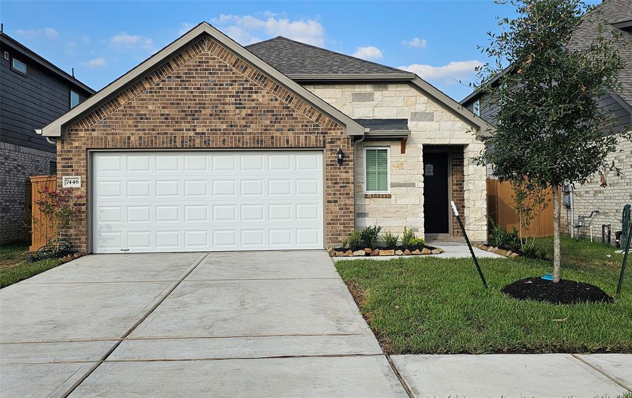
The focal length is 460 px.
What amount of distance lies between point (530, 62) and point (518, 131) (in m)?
0.95

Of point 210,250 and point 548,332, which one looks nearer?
point 548,332

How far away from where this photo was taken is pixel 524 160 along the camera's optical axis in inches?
260

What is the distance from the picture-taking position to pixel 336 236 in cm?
1111

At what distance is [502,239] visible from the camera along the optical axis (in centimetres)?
1108

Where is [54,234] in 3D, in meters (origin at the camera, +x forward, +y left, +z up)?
(10.77, 6.07, -0.81)

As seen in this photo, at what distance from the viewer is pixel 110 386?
12.4 ft

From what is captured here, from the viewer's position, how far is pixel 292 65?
1330cm

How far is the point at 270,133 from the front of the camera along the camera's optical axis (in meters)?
11.0

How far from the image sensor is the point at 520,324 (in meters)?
5.08

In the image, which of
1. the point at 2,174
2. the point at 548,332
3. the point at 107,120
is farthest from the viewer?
the point at 2,174

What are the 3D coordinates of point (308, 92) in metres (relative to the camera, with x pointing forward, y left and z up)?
(10.93, 0.18, 2.51)

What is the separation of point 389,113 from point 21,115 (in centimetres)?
1215

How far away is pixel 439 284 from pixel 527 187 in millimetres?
1901

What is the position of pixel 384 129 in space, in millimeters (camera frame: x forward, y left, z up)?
(11922, -1749, 1788)

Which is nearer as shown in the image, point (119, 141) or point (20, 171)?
point (119, 141)

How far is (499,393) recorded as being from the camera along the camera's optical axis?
3576 millimetres

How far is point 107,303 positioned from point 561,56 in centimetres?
711

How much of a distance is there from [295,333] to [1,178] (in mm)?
13143

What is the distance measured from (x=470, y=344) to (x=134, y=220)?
867 cm

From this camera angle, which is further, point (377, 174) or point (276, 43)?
point (276, 43)

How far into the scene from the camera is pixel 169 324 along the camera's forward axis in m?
5.44

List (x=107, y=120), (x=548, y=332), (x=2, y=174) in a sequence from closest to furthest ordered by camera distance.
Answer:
1. (x=548, y=332)
2. (x=107, y=120)
3. (x=2, y=174)
